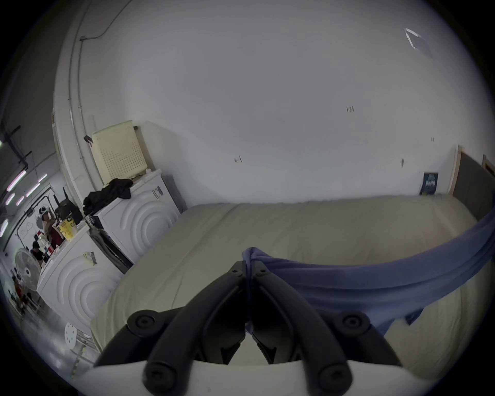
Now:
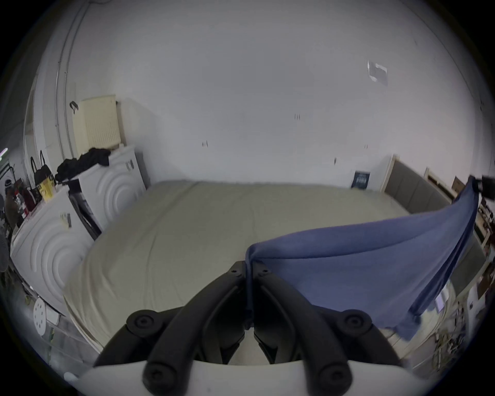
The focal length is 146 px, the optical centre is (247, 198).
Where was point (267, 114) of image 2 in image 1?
[309, 109]
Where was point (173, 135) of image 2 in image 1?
[200, 154]
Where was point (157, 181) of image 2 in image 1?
[193, 204]
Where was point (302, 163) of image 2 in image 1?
[364, 169]
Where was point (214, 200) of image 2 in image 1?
[253, 233]
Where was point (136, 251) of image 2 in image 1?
[156, 299]
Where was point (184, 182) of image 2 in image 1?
[220, 208]
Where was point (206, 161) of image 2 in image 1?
[242, 179]
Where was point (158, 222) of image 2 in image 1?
[184, 264]
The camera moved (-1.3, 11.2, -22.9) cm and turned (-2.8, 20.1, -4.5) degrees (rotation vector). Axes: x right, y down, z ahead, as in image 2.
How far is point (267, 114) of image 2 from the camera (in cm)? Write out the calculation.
Match in image 1: (309, 109)
Lens distortion: too large to triangulate
Depth ≈ 85.6 cm
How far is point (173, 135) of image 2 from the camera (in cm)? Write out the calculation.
Match in image 1: (200, 154)
Lens distortion: too large to triangulate
Depth ≈ 97.7 cm
